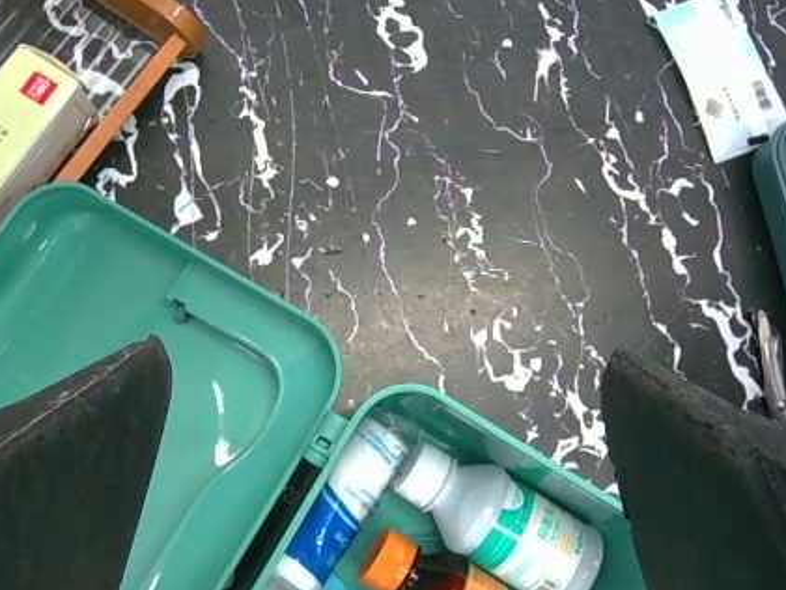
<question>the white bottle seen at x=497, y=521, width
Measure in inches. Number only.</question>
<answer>1.6</answer>
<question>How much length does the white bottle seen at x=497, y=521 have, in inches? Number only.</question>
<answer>4.1</answer>
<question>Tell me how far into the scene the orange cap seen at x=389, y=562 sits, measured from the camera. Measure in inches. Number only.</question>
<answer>13.2</answer>
